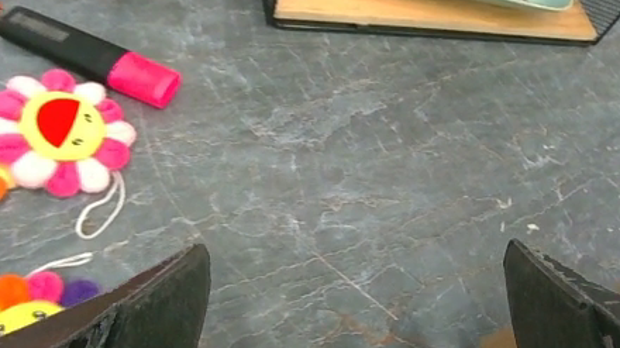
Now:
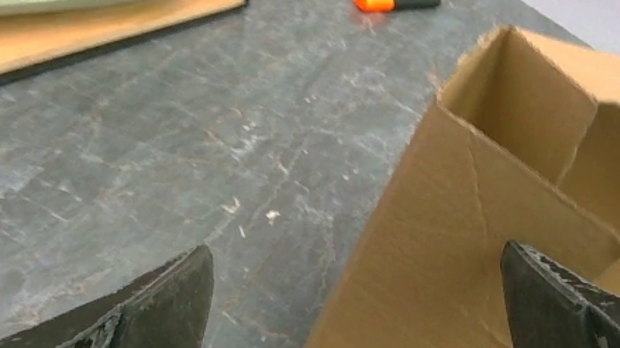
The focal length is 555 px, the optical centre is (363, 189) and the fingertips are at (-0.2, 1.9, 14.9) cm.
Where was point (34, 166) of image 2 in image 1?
[382, 103]
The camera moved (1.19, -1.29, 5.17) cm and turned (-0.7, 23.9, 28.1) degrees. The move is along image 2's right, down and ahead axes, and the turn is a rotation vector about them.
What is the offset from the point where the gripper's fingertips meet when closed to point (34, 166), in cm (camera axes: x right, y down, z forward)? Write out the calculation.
Match in image 1: (382, 103)
Lens distortion: too large to triangulate
Depth by eye ≈ 29.9 cm
Right of the camera ≈ -17.9 cm
Down from the camera ≈ -1.2 cm
From the fingertips = (right, down, depth) - fingertips = (-17.9, -1.2, 29.9) - (-0.2, 1.9, 14.9) = (-17.7, -3.1, 15.0) cm
If I closed now, would that point be between the fingertips? no
